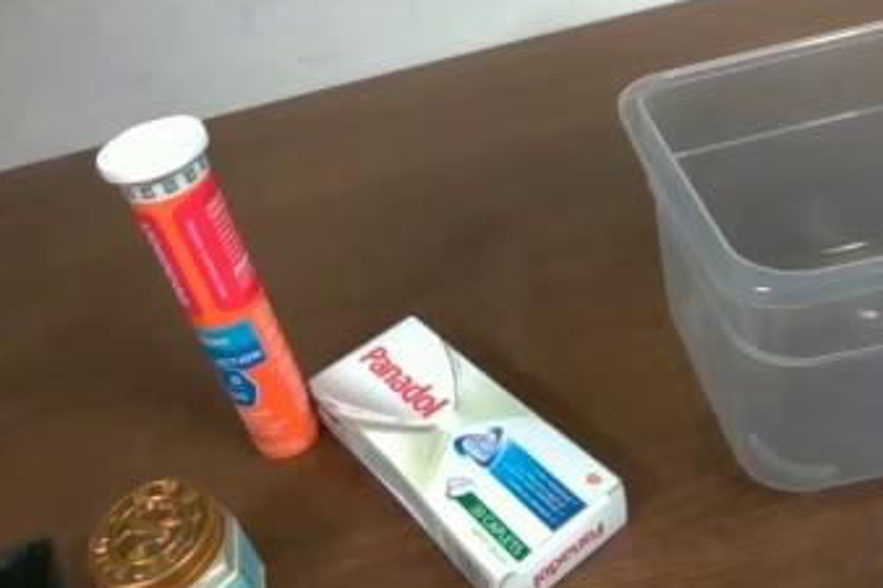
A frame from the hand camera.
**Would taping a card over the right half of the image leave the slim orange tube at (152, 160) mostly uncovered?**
Yes.

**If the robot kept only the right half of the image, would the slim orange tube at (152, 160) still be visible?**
No.

